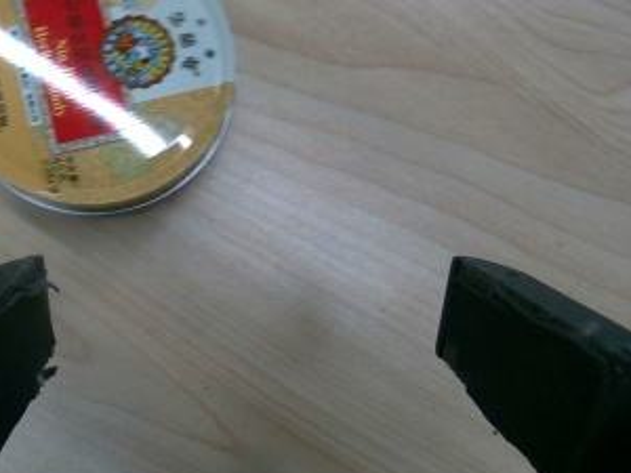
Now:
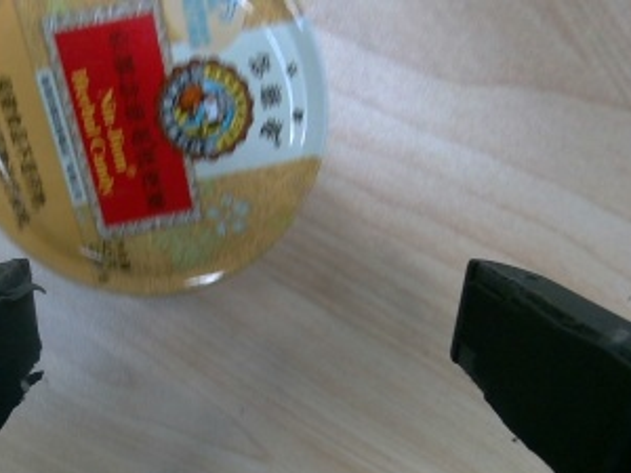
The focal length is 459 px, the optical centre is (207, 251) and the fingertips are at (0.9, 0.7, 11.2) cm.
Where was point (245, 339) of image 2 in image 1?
[199, 301]
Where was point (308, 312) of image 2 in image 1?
[257, 269]
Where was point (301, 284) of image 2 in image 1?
[244, 240]
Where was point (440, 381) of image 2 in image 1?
[405, 342]
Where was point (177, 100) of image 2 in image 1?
[115, 45]
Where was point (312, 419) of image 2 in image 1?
[280, 395]
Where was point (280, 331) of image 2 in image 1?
[233, 290]
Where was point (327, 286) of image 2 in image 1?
[269, 242]
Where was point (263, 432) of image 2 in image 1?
[231, 412]
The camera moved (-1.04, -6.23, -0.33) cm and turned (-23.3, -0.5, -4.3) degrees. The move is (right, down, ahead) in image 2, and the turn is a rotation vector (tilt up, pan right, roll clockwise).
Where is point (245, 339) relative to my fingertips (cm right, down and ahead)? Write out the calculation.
In image 1: (199, 301)
Lens distortion: small
Without the rotation = (199, 301) rotated by (23.3, 0.5, 4.3) degrees = (206, 109)
Shift in y = 109 - 339 = -230 px
Pixels from centre = 109 - 251 = -142 px
Depth = (focal length * move down - pixels from centre * move ahead) / shift = (459 * (-6.23) - (-142) * (-0.33)) / (-230) = (-2859.57 - 46.86) / (-230) = -2906.43 / (-230) = 12.6 cm
Right of the camera = (x - centre x) * depth / focal length = (245 - 207) * 12.6 / 459 = 1.0 cm
Down from the camera = (y - centre y) * depth / focal length = (339 - 251) * 12.6 / 459 = 2.4 cm
From the fingertips = (right, down, depth) - fingertips = (1.0, 2.4, 12.6) - (0.9, 0.7, 11.2) = (0.1, 1.7, 1.4) cm
If I closed now, would that point be between the fingertips? no
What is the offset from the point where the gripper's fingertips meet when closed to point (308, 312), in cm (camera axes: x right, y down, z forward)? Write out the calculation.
In image 1: (257, 269)
Lens distortion: small
Without the rotation = (257, 269) rotated by (23.3, 0.5, 4.3) degrees = (271, 79)
Shift in y = 79 - 312 = -233 px
Pixels from centre = 79 - 251 = -172 px
Depth = (focal length * move down - pixels from centre * move ahead) / shift = (459 * (-6.23) - (-172) * (-0.33)) / (-233) = (-2859.57 - 56.76) / (-233) = -2916.33 / (-233) = 12.5 cm
Right of the camera = (x - centre x) * depth / focal length = (308 - 207) * 12.5 / 459 = 2.8 cm
Down from the camera = (y - centre y) * depth / focal length = (312 - 251) * 12.5 / 459 = 1.7 cm
From the fingertips = (right, down, depth) - fingertips = (2.8, 1.7, 12.5) - (0.9, 0.7, 11.2) = (1.9, 1.0, 1.3) cm
If I closed now, would that point be between the fingertips? maybe
